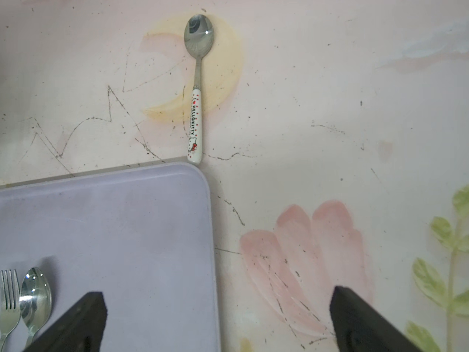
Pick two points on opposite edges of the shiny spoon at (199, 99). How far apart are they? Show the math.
Actual size ≈ 16.9 cm
Edge pixels: (199, 14), (199, 163)
Size in the image = 163 − 14 = 149 px
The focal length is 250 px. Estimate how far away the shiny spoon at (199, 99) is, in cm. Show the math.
Distance = focal length × actual size / size in the image = 250 × 16.9 / 149 = 28.4 cm
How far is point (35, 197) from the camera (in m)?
0.284
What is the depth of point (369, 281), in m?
0.199
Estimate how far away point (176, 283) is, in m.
0.225
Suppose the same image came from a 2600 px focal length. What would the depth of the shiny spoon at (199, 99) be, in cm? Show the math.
Distance = focal length × actual size / size in the image = 2600 × 16.9 / 149 = 294.9 cm
